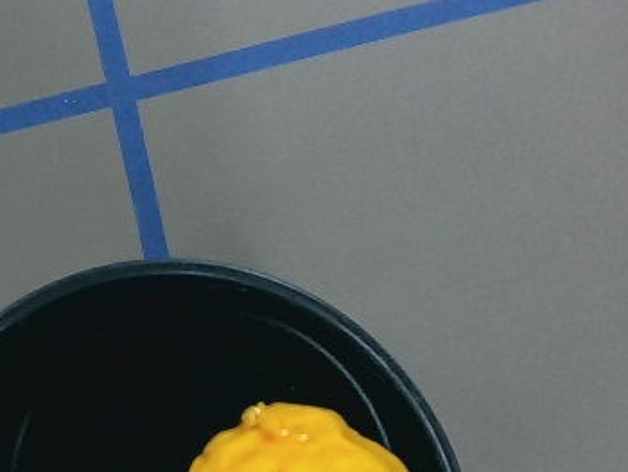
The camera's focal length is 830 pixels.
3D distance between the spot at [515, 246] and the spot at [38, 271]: 18.6 centimetres.
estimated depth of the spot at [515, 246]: 32.6 centimetres.
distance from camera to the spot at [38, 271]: 32.0 centimetres.
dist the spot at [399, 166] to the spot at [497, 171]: 3.7 centimetres.
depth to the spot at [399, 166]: 32.8 centimetres.
